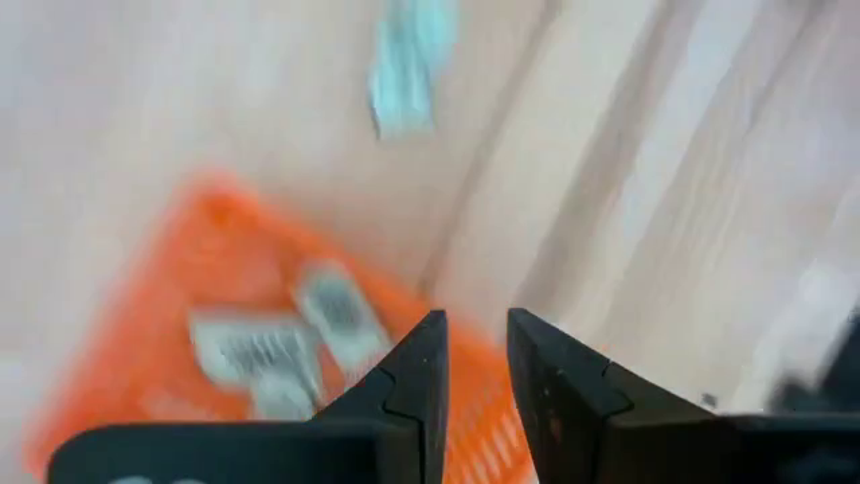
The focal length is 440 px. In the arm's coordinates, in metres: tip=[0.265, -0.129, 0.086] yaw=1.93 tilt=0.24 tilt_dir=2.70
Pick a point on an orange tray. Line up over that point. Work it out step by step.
Orange tray: at (234, 248)
Going straight down, the gripper lands at: (422, 251)
Error right in the picture ≈ -0.082 m
Error up in the picture ≈ 0.004 m
Picture right, in the arm's axes = (cos(yaw), sin(yaw)) = (cos(1.93), sin(1.93)) = (-0.352, 0.936)
Picture up, in the arm's axes = (-sin(yaw), cos(yaw)) = (-0.936, -0.352)
Move = error right × picture right + error up × picture up = -0.082 × (-0.352, 0.936) + 0.004 × (-0.936, -0.352) = (0.025, -0.078) m
New position = tip + move = (0.265, -0.129) + (0.025, -0.078) = (0.290, -0.207) m
Length of the move = √(0.025² + (-0.078)²) = 0.082 m
Lined up before moving (within 0.02 m)? 0.082 ≥ 0.02, so no
